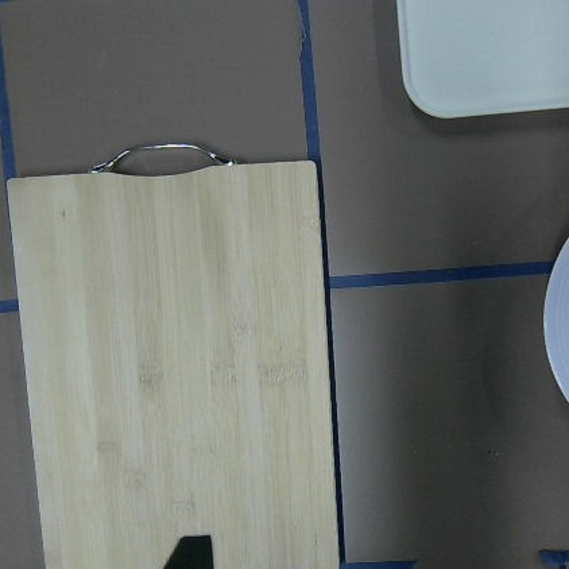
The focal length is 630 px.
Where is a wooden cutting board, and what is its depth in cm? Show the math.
Position in the image: (171, 290)
Endpoints: (27, 386), (328, 367)
Size in pixels = √((328 - 27)² + (386 - 367)²) = 302 px
Physical size ≈ 24.1 cm
Distance from the camera = focal length · physical size / size in pixels = 630 · 24.1 / 302 = 50.3 cm
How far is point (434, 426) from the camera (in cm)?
50.6
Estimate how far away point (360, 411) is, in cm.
50.7
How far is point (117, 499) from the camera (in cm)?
50.6
